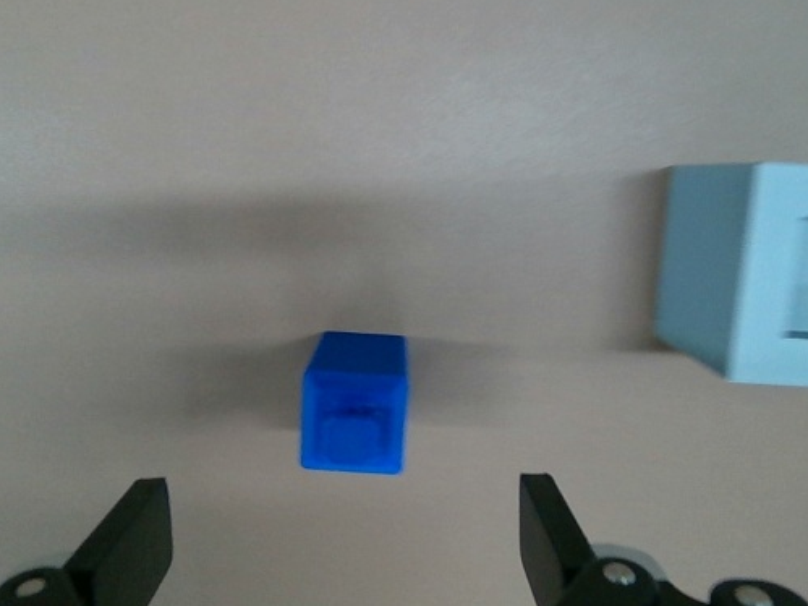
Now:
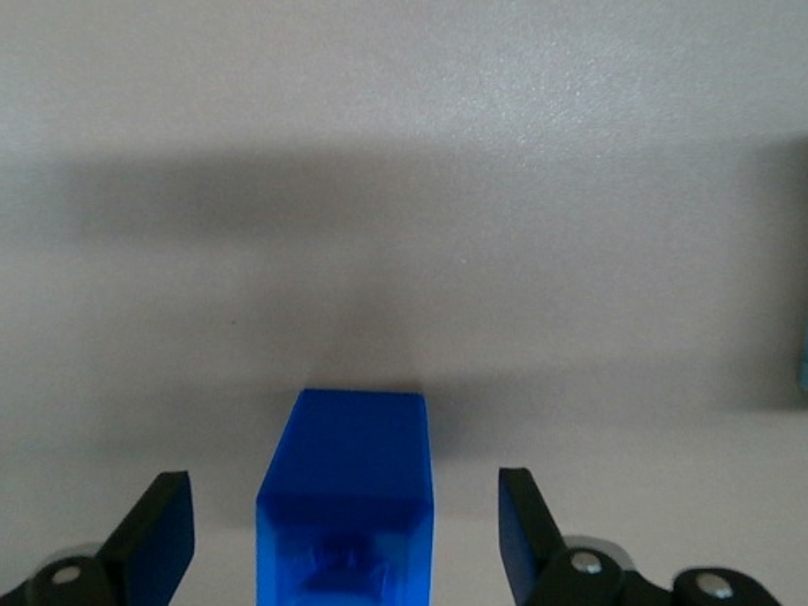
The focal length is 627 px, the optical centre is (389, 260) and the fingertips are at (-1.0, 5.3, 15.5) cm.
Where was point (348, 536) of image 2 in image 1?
[356, 407]
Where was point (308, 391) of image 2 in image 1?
[328, 332]
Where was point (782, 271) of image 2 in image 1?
[641, 258]
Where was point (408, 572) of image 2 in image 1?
[395, 412]
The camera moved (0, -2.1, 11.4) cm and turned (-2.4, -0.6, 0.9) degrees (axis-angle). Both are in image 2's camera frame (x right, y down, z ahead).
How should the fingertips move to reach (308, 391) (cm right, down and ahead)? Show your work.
Match in image 1: (328, 332)
Lens distortion: small
With the camera's turn undone = (328, 332) rotated by (2.4, 0.6, -0.9) degrees = (336, 306)
Disparity in y = 306 - 391 = -85 px
Pixels from centre = 306 - 260 = 46 px
Depth = (focal length × move down - pixels from centre × move ahead) / disparity = (627 × (-2.1) - 46 × 11.4) / (-85) = (-1316.7 - 524.4) / (-85) = -1841.1 / (-85) = 21.7 cm
Right of the camera = (x - centre x) × depth / focal length = (308 - 389) × 21.7 / 627 = -2.8 cm
Down from the camera = (y - centre y) × depth / focal length = (391 - 260) × 21.7 / 627 = 4.5 cm
From the fingertips = (right, down, depth) - fingertips = (-2.8, 4.5, 21.7) - (-1.0, 5.3, 15.5) = (-1.8, -0.8, 6.2) cm
Is that point where the fingertips would close? no
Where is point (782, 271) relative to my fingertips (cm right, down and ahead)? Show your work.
Match in image 1: (641, 258)
Lens distortion: small
With the camera's turn undone = (641, 258) rotated by (2.4, 0.6, -0.9) degrees = (649, 228)
Disparity in x = 649 - 782 = -133 px
Pixels from centre = 649 - 389 = 260 px
Depth = (focal length × move right - pixels from centre × move ahead) / disparity = (627 × 0 - 260 × 11.4) / (-133) = (0 - 2964) / (-133) = -2964 / (-133) = 22.3 cm
Right of the camera ≈ 14.2 cm
Down from the camera ≈ 0.4 cm
From the fingertips = (right, down, depth) - fingertips = (14.2, 0.4, 22.3) - (-1.0, 5.3, 15.5) = (15.2, -4.9, 6.8) cm
Is that point where the fingertips would close? no
